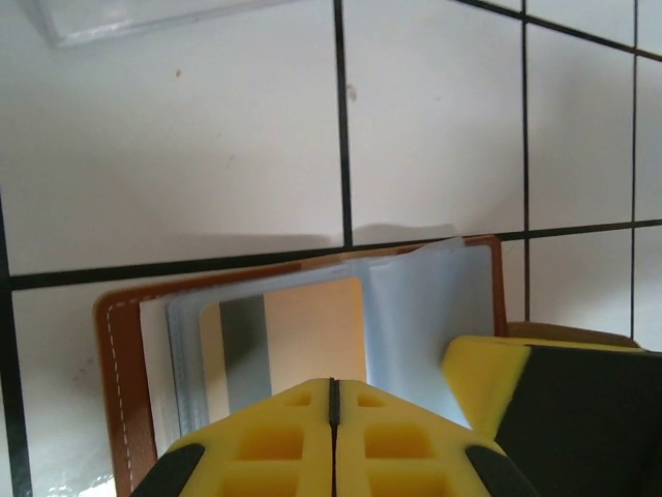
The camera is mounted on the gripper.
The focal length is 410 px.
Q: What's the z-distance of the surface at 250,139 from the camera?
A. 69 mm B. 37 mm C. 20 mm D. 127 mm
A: D
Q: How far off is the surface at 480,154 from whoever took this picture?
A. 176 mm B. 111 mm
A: A
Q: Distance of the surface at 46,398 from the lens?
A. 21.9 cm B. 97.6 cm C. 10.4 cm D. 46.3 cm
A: C
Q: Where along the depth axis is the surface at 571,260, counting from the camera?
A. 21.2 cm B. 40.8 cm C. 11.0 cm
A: A
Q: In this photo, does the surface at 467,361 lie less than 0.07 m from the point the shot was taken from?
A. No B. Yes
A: A
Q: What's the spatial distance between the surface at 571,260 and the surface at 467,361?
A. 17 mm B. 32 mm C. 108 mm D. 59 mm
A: C
